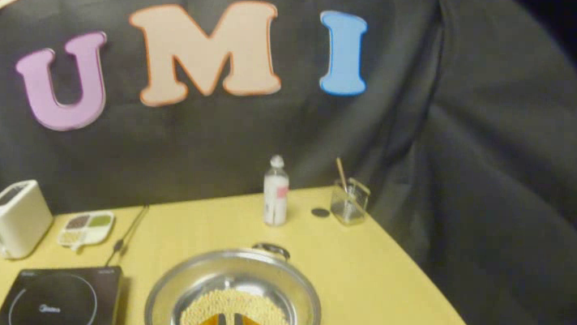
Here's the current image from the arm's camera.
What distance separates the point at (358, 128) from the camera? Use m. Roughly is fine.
0.82 m
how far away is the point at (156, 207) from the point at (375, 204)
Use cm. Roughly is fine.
82 cm
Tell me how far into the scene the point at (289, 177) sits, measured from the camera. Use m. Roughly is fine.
0.83 m
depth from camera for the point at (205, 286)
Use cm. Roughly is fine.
41 cm
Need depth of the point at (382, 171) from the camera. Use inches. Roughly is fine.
37 in
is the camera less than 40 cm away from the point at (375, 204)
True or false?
false
